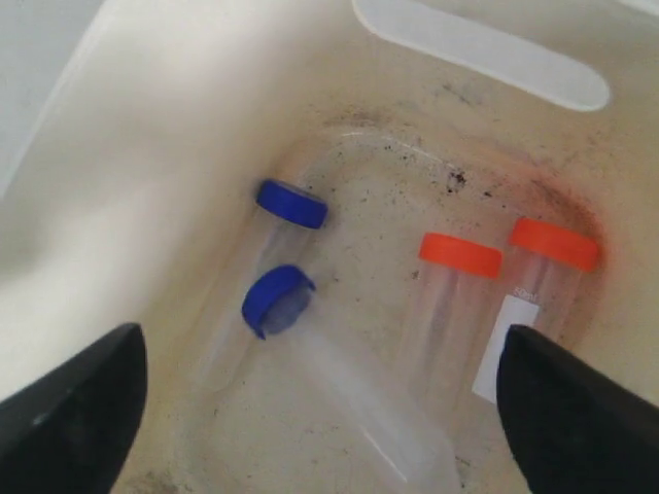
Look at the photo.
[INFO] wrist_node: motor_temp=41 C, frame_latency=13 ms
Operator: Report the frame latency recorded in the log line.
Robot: 13 ms
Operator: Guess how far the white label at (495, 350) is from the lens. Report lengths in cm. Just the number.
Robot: 10.9
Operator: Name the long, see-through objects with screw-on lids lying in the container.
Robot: Plastic capped tubes
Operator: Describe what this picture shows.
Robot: Two blue-capped and two orange-capped clear plastic tubes lie in a grubby cream bin, with dark gripper fingertips at the lower edges of the view.
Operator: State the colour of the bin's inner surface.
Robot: The inside of the bin is an off-white cream colour.
